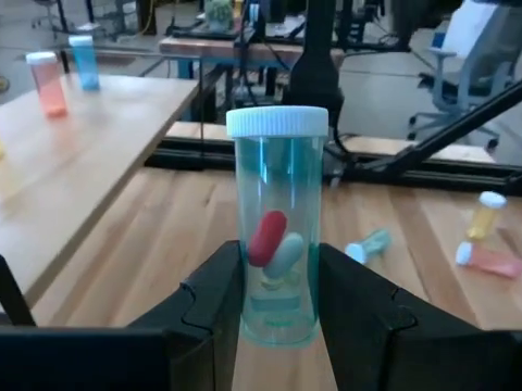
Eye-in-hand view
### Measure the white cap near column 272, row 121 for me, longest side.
1.0 inches

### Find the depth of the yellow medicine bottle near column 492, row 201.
16.6 inches

